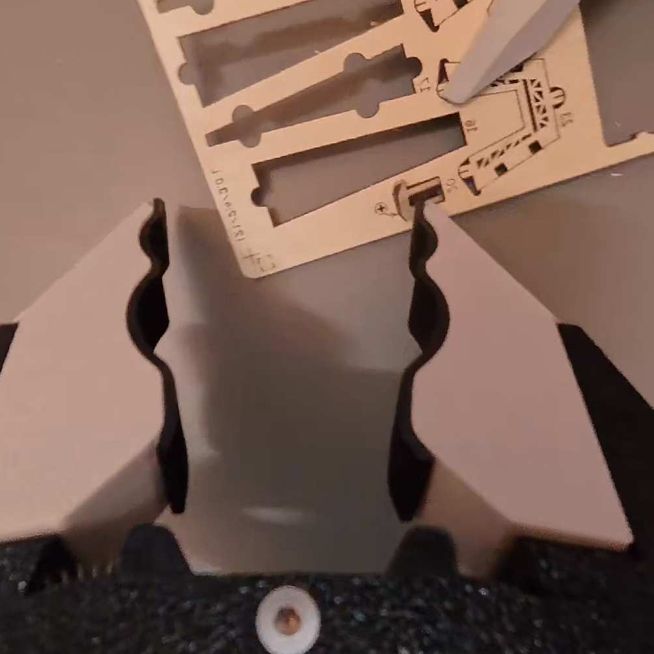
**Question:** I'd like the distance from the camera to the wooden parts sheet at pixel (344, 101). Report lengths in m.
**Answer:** The wooden parts sheet at pixel (344, 101) sits about 0.155 m away.

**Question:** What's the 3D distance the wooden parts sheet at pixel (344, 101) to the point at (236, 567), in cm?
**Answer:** Best guess: 14.4 cm.

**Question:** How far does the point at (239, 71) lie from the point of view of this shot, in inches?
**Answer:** 6.1 in from the camera.

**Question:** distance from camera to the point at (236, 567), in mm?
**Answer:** Maybe 166 mm.

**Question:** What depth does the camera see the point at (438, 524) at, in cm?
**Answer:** 7.6 cm, roughly.

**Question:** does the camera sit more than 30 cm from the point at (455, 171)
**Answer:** No.

